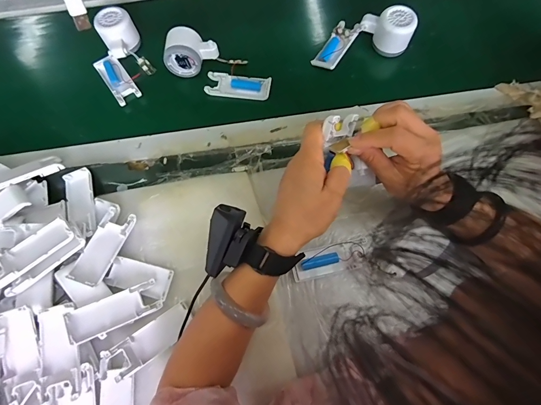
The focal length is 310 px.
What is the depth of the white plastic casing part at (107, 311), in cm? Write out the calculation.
Endpoints: (69, 338), (162, 301)
Physical span: about 12.3 cm
Apparent span = sqrt((162 - 69)^2 + (338 - 301)^2) = 100 px
Distance = focal length * physical span / apparent span = 310 * 12.3 / 100 = 38.1 cm
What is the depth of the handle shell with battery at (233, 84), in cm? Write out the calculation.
Endpoints: (204, 86), (269, 93)
Physical span: about 10.7 cm
Apparent span = sqrt((269 - 204)^2 + (93 - 86)^2) = 65 px
Distance = focal length * physical span / apparent span = 310 * 10.7 / 65 = 51.0 cm
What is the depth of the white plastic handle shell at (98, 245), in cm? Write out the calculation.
Endpoints: (131, 214), (89, 286)
Physical span: about 11.0 cm
Apparent span = sqrt((131 - 89)^2 + (286 - 214)^2) = 83 px
Distance = focal length * physical span / apparent span = 310 * 11.0 / 83 = 41.1 cm
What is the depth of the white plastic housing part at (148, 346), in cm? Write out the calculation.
Endpoints: (99, 373), (185, 318)
Physical span: about 12.3 cm
Apparent span = sqrt((185 - 99)^2 + (373 - 318)^2) = 102 px
Distance = focal length * physical span / apparent span = 310 * 12.3 / 102 = 37.4 cm
